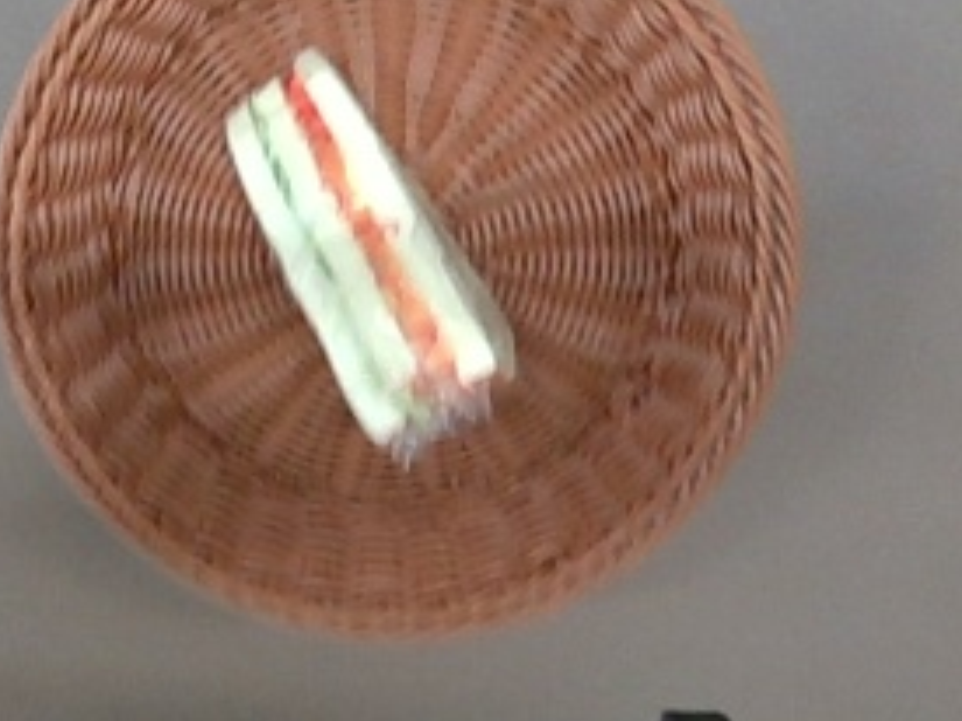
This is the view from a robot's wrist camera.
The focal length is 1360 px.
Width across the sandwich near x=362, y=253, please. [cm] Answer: 5 cm
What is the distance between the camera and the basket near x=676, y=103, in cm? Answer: 50 cm
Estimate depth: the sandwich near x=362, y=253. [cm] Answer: 45 cm
